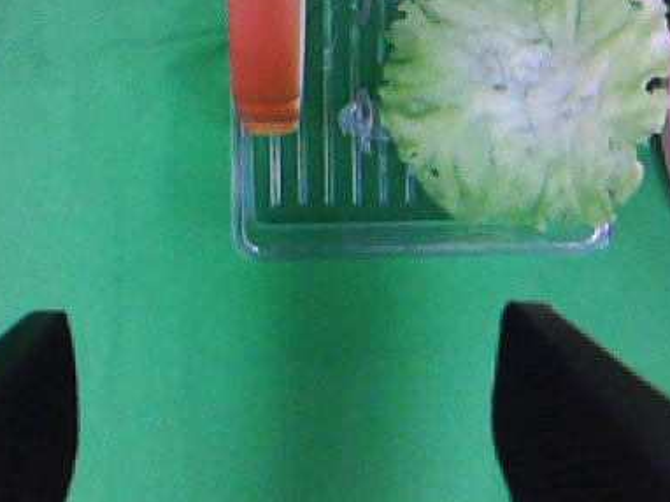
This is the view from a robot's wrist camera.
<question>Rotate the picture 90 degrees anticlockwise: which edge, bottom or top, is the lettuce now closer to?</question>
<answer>top</answer>
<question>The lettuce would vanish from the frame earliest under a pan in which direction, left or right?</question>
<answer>left</answer>
